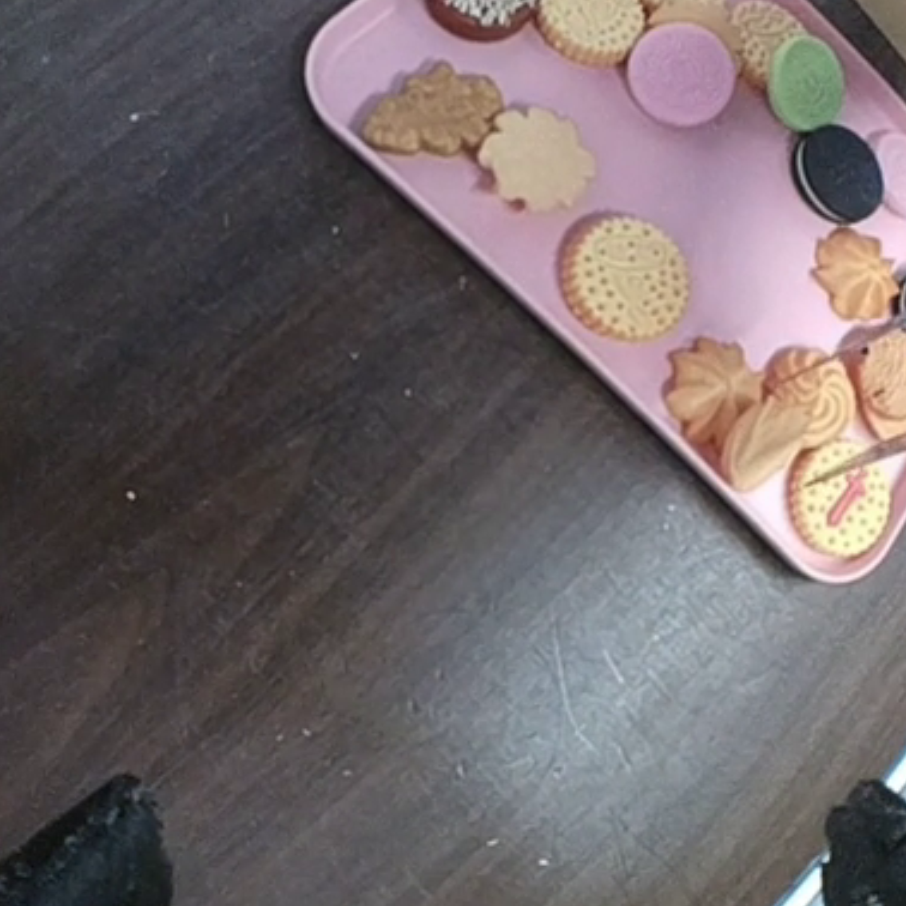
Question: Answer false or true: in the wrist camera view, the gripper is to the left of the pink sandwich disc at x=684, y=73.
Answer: True

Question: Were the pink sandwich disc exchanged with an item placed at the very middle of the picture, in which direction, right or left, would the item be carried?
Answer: Right

